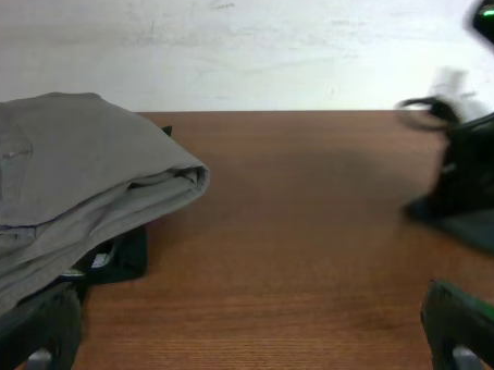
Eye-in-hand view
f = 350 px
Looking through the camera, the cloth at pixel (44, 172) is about 30 cm away.
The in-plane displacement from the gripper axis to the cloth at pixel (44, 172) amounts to 18 cm left and 6 cm down.
